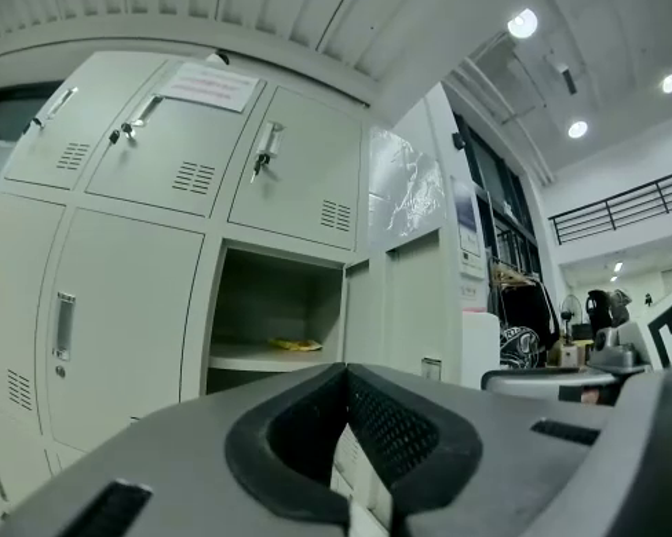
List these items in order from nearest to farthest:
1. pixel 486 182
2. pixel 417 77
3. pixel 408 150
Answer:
pixel 408 150, pixel 417 77, pixel 486 182

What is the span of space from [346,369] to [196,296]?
300 millimetres

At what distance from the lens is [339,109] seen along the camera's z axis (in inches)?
20.14

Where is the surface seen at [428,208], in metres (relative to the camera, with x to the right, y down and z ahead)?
(0.351, -0.227, 0.724)

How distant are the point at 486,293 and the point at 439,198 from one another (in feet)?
3.972

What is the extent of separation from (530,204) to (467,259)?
4.892m

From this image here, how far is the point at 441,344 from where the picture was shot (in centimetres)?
19.3

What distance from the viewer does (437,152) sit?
5.228ft

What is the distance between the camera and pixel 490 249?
2.373 meters

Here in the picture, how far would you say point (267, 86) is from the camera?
1.397ft

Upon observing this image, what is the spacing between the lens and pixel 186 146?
324 mm

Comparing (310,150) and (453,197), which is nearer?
(310,150)

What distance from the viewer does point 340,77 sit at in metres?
1.107

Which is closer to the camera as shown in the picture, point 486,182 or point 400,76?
point 400,76

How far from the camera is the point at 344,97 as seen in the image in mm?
1228

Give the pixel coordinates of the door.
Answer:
(415, 311)

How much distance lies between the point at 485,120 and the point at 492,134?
430mm

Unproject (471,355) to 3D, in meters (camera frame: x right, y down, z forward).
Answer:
(0.361, 0.239, 0.473)
